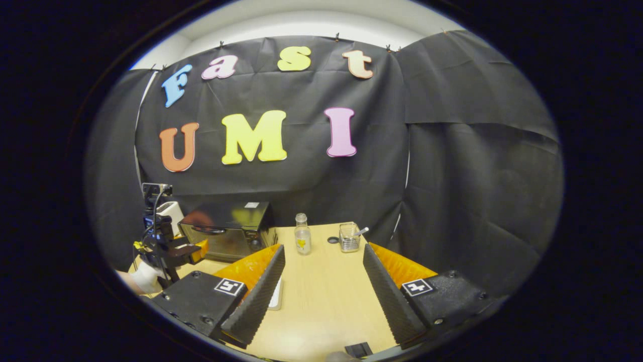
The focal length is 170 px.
[INFO] more distant: the oven at (228,231) or the spot at pixel (385,238): the spot at pixel (385,238)
[INFO] line length the bare table at (321,301) to the oven at (228,231): 37.4 centimetres
[INFO] proximity winner the bare table at (321,301) vs the spot at pixel (440,119): the bare table at (321,301)
[INFO] camera-to-white dish at (275,300) distance: 31.6 centimetres
[INFO] spatial distance the white dish at (275,300) to the spot at pixel (332,246): 35.2 centimetres
